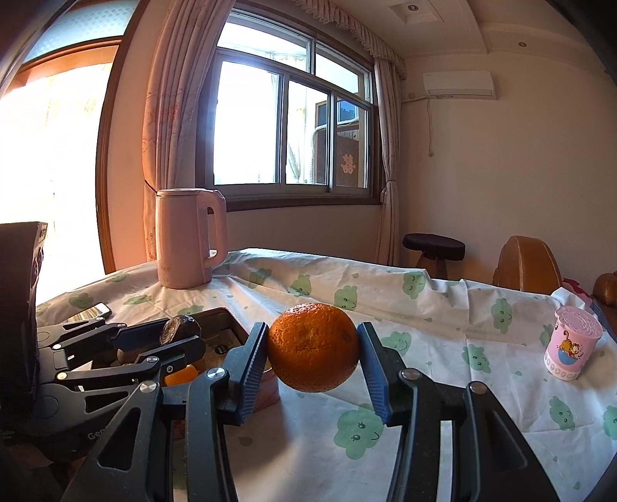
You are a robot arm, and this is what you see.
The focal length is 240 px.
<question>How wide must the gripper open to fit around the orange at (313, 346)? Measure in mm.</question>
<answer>I'd put it at 42 millimeters.</answer>
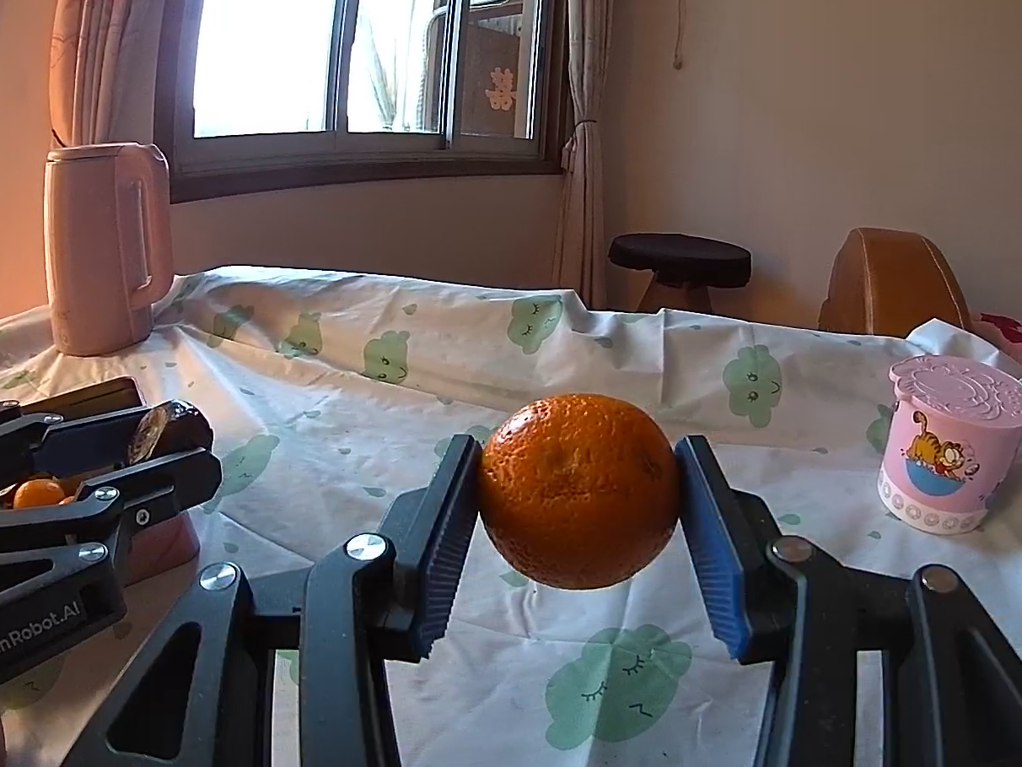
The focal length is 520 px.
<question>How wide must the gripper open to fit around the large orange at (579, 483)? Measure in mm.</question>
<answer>I'd put it at 42 millimeters.</answer>
